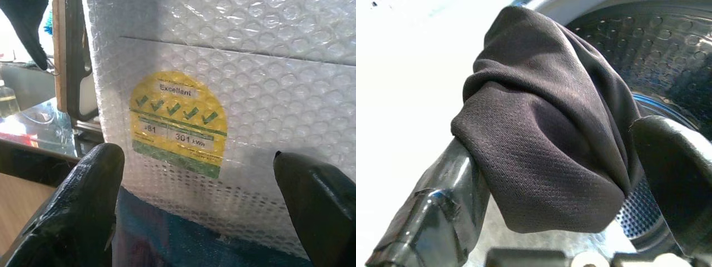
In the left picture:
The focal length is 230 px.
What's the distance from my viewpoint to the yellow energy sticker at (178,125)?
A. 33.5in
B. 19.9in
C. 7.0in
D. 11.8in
C.
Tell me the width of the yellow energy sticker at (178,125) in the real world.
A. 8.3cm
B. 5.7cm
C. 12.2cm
A.
